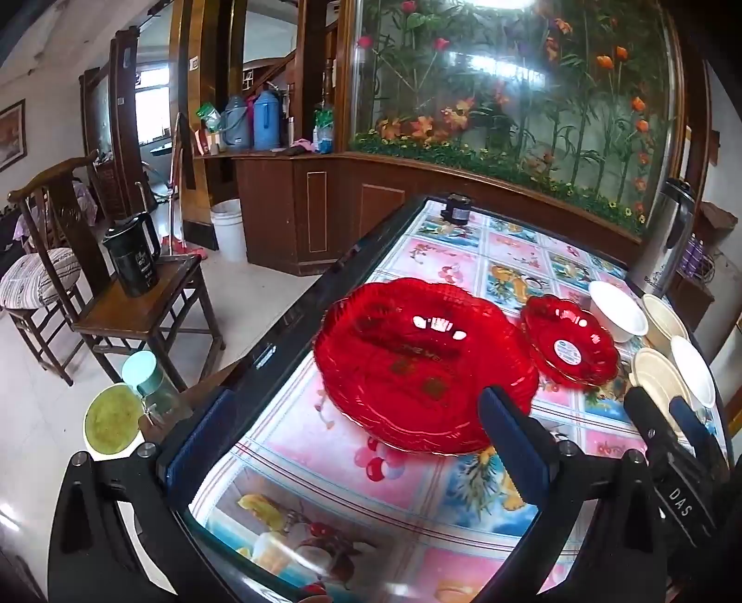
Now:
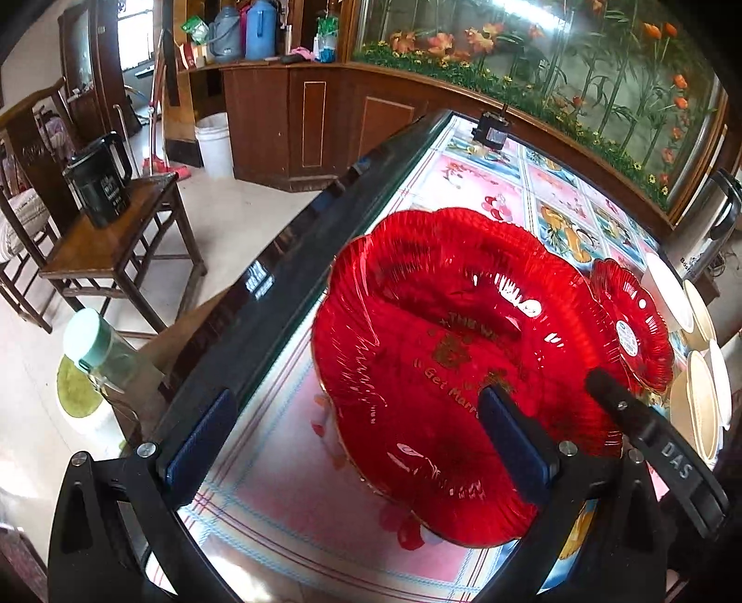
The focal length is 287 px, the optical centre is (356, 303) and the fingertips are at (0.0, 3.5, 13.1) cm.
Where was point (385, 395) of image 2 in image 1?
[359, 390]
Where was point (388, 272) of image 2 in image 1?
[360, 322]
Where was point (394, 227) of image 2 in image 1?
[363, 294]
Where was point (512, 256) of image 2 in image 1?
[447, 304]
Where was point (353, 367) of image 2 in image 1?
[338, 374]
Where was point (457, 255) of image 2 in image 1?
[408, 308]
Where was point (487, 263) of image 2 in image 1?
[430, 312]
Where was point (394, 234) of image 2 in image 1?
[363, 299]
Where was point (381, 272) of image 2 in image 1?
[355, 321]
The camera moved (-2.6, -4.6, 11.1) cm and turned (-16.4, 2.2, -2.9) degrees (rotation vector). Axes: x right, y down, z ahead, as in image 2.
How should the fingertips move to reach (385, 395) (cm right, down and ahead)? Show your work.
In image 1: (359, 390)
Lens distortion: small
Corrected for the turn = (359, 390) rotated by (16.4, -2.2, 2.9) degrees = (346, 305)
Shift in y = 305 - 395 = -90 px
Pixels from centre = 305 - 303 = 2 px
Depth = (focal length × move down - pixels from centre × move ahead) / shift = (287 × (-4.6) - 2 × 11.1) / (-90) = (-1320.2 - 22.2) / (-90) = -1342.4 / (-90) = 14.9 cm
Right of the camera ≈ 1.6 cm
Down from the camera ≈ 5.0 cm
From the fingertips = (right, down, depth) - fingertips = (1.6, 5.0, 14.9) - (0.0, 3.5, 13.1) = (1.6, 1.5, 1.8) cm
Between the fingers? no
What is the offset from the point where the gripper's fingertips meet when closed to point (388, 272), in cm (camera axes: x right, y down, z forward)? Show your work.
In image 1: (360, 322)
Lens distortion: small
Corrected for the turn = (360, 322) rotated by (16.4, -2.2, 2.9) degrees = (350, 239)
Shift in x = 350 - 388 = -38 px
Pixels from centre = 350 - 356 = -6 px
Depth = (focal length × move right - pixels from centre × move ahead) / shift = (287 × (-2.6) - (-6) × 11.1) / (-38) = (-746.2 - (-66.6)) / (-38) = -679.6 / (-38) = 17.9 cm
Right of the camera = (x - centre x) × depth / focal length = (388 - 356) × 17.9 / 287 = 2.0 cm
Down from the camera = (y - centre y) × depth / focal length = (272 - 303) × 17.9 / 287 = -1.9 cm
From the fingertips = (right, down, depth) - fingertips = (2.0, -1.9, 17.9) - (0.0, 3.5, 13.1) = (2.0, -5.4, 4.8) cm
Between the fingers? no
